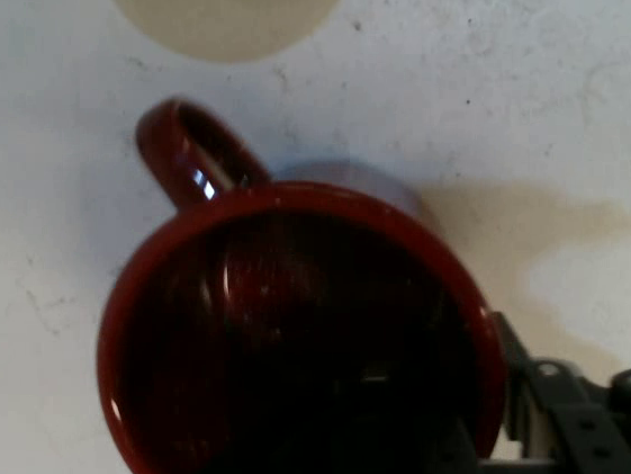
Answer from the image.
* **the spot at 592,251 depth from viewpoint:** 23.5 centimeters
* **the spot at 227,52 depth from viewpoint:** 23.4 centimeters
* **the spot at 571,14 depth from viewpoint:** 21.6 centimeters
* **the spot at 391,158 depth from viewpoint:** 23.6 centimeters
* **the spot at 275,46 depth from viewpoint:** 23.1 centimeters
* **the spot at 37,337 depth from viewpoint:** 27.5 centimeters
